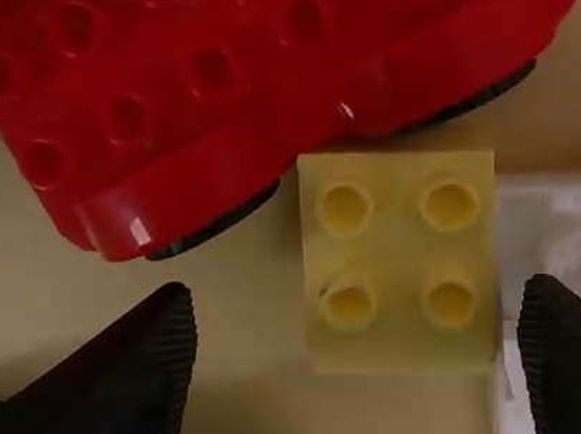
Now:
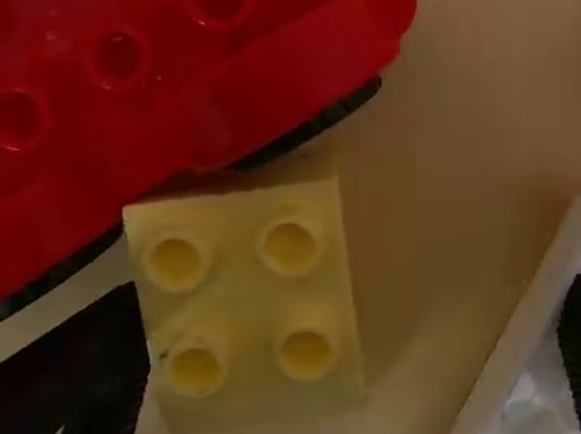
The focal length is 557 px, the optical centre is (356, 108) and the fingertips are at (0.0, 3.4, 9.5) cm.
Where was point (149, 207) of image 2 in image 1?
[323, 158]
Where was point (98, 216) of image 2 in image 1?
[269, 166]
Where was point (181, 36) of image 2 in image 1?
[361, 6]
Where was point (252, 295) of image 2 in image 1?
[404, 247]
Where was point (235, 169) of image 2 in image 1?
[388, 133]
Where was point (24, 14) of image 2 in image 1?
out of view
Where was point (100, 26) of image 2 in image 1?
out of view
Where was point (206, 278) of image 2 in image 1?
[368, 227]
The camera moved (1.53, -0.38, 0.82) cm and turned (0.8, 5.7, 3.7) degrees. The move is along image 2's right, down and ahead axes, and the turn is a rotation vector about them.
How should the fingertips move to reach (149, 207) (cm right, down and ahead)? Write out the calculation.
Match in image 1: (323, 158)
Lens distortion: small
With the camera's turn undone = (323, 158) rotated by (-0.8, -5.7, -3.7) degrees = (270, 170)
Shift in x = 270 - 149 = 121 px
Pixels from centre = 270 - 356 = -86 px
Depth = (focal length * move right - pixels from centre * move ahead) / shift = (557 * 1.53 - (-86) * 0.82) / 121 = (852.21 - (-70.52)) / 121 = 922.73 / 121 = 7.6 cm
Right of the camera = (x - centre x) * depth / focal length = (149 - 356) * 7.6 / 557 = -2.8 cm
Down from the camera = (y - centre y) * depth / focal length = (207 - 108) * 7.6 / 557 = 1.4 cm
From the fingertips = (right, down, depth) - fingertips = (-2.8, 1.4, 7.6) - (0.0, 3.4, 9.5) = (-2.8, -2.0, -1.9) cm
Between the fingers? no
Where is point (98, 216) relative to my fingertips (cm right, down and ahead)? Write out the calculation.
Match in image 1: (269, 166)
Lens distortion: small
With the camera's turn undone = (269, 166) rotated by (-0.8, -5.7, -3.7) degrees = (215, 183)
Shift in x = 215 - 98 = 117 px
Pixels from centre = 215 - 356 = -141 px
Depth = (focal length * move right - pixels from centre * move ahead) / shift = (557 * 1.53 - (-141) * 0.82) / 117 = (852.21 - (-115.62)) / 117 = 967.83 / 117 = 8.3 cm
Right of the camera = (x - centre x) * depth / focal length = (98 - 356) * 8.3 / 557 = -3.8 cm
Down from the camera = (y - centre y) * depth / focal length = (216 - 108) * 8.3 / 557 = 1.6 cm
From the fingertips = (right, down, depth) - fingertips = (-3.8, 1.6, 8.3) - (0.0, 3.4, 9.5) = (-3.8, -1.8, -1.2) cm
Between the fingers? no
